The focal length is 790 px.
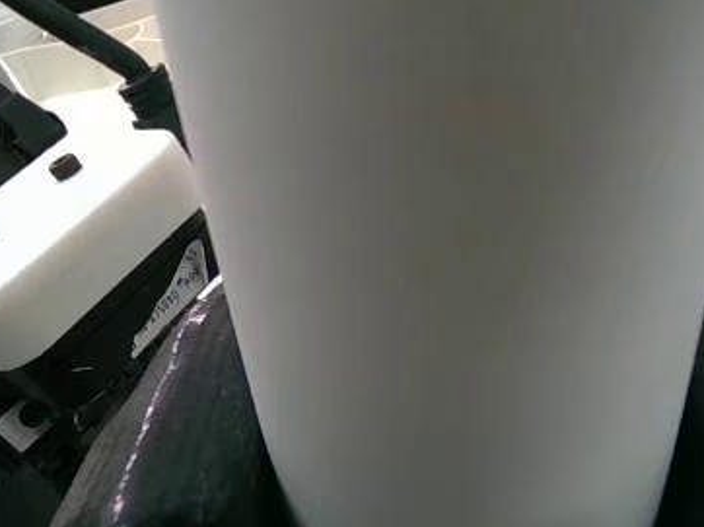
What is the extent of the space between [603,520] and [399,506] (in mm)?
16

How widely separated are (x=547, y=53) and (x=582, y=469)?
29 mm

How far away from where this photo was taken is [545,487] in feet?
0.185

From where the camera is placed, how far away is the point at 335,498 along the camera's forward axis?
0.199ft

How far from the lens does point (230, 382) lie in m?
0.065

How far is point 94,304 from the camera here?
0.404ft

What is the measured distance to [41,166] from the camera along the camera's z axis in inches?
5.38

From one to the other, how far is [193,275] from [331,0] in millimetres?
92

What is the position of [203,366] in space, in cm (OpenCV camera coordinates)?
(-1.2, 0.8, 6.6)

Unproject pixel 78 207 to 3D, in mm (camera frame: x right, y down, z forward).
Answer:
(-41, -9, 121)

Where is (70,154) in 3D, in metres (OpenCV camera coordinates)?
(-0.046, -0.018, 0.128)

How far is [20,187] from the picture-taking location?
13.3 cm

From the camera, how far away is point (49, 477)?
7.00 inches

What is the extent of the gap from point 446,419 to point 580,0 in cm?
2.9

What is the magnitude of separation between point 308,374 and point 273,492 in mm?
14

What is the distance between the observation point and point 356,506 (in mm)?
60

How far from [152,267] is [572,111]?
90 mm

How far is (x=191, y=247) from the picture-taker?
13.3 cm
